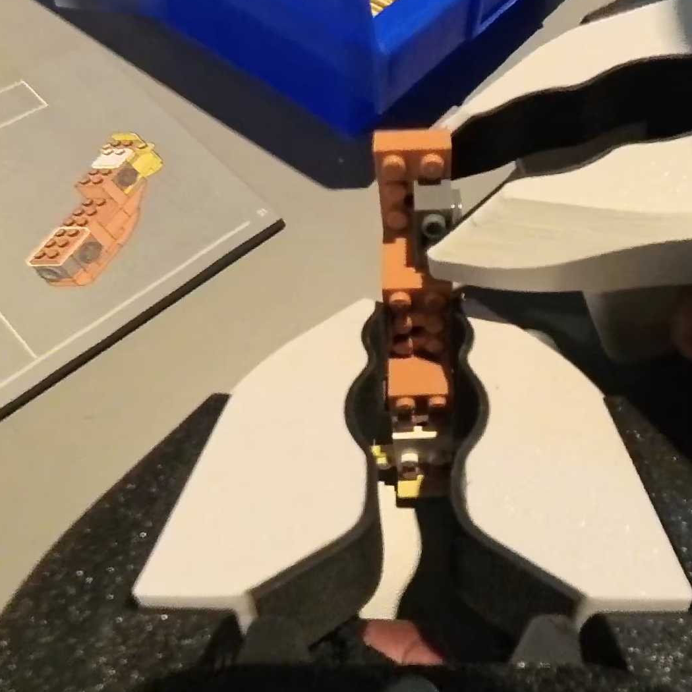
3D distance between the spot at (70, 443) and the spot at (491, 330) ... 0.134 metres
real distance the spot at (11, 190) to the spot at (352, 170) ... 0.124 metres
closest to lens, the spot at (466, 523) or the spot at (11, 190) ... the spot at (466, 523)
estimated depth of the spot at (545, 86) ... 0.113 metres
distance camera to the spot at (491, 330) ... 0.108 metres
